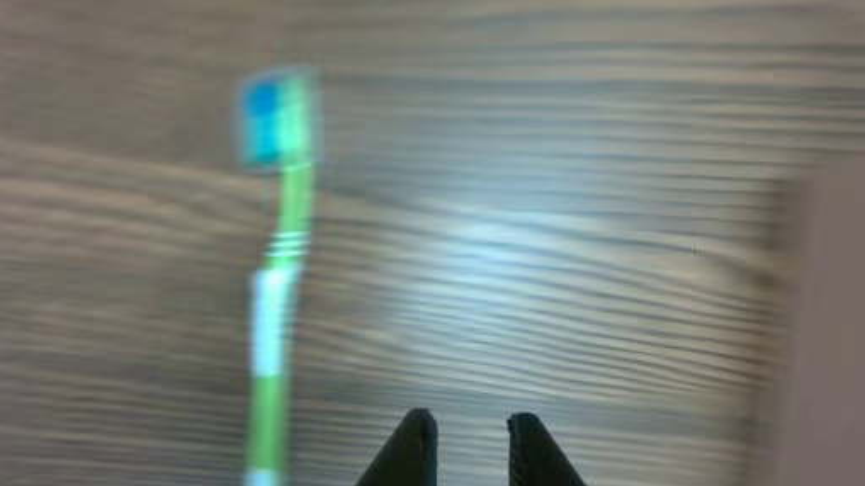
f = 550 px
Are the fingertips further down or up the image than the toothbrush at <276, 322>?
down
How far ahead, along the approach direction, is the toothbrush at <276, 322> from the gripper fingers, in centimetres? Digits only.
9.5
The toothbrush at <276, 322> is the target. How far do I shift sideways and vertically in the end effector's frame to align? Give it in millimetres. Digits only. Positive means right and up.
(-72, -43)
